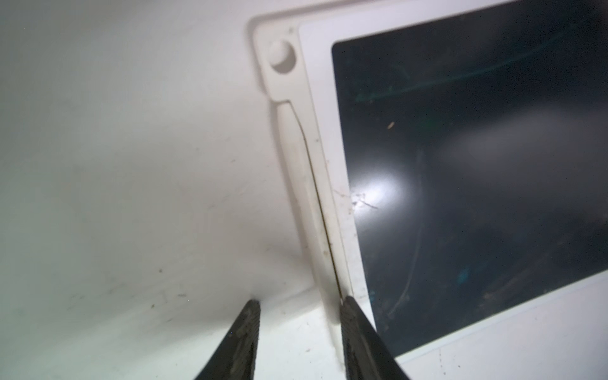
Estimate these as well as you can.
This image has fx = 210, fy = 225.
Query: lateral delta fingertips to the white-framed tablet
Report lengths in centimeters.
Result: 1.0 cm to the right.
Query: As seen by the hand camera, should the hand move up or down to line up on the white-framed tablet?
Result: Up.
Query: gripper pushed 1 cm where it points... still short of the white-framed tablet?
Result: Yep.
